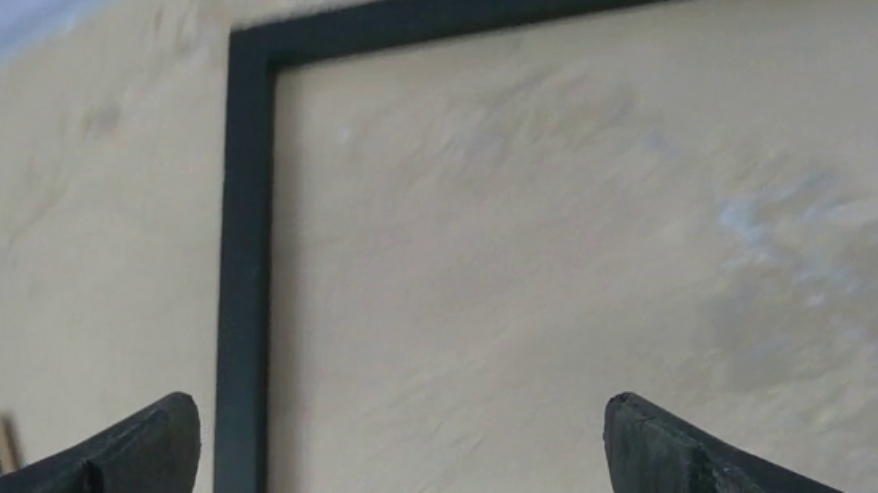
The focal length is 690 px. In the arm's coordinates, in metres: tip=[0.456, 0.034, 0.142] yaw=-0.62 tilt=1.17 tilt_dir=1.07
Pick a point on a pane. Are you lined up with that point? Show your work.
Pane: pixel (702, 202)
Spot straight below the gripper: (496, 458)
Error right in the picture ≈ 0.085 m
Error up in the picture ≈ 0.095 m
Picture right, in the arm's axes = (cos(yaw), sin(yaw)) = (cos(-0.62), sin(-0.62)) = (0.814, -0.581)
Picture up, in the arm's axes = (-sin(yaw), cos(yaw)) = (0.581, 0.814)
Move = error right × picture right + error up × picture up = 0.085 × (0.814, -0.581) + 0.095 × (0.581, 0.814) = (0.124, 0.028) m
New position = tip + move = (0.456, 0.034) + (0.124, 0.028) = (0.580, 0.062) m
Length of the move = √(0.124² + 0.028²) = 0.127 m
Lined up (within 0.02 m)? 0.127 ≥ 0.02, so no
